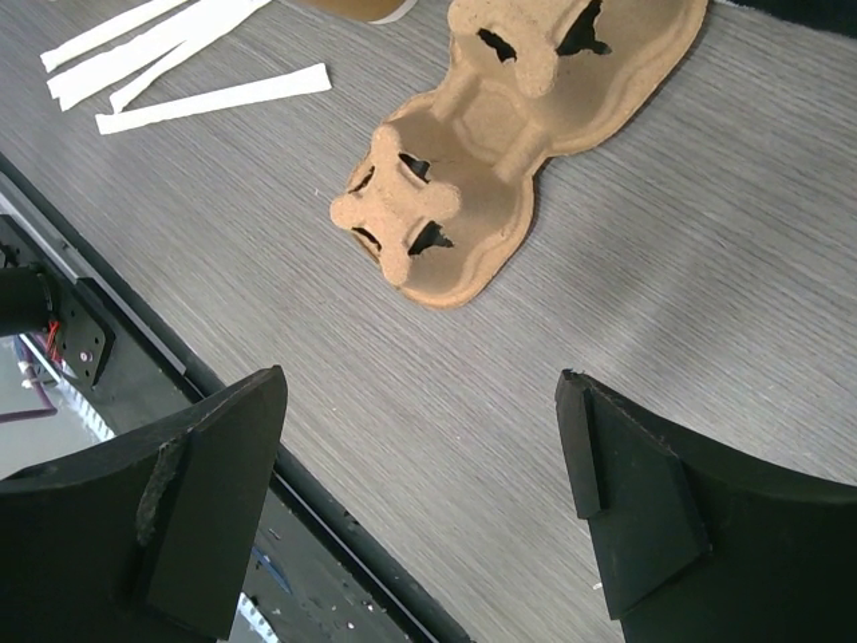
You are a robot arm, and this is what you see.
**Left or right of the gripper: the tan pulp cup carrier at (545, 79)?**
right

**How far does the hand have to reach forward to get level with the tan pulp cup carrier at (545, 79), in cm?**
12.3 centimetres

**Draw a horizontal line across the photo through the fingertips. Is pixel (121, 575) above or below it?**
below

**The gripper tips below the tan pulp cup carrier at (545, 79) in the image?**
yes

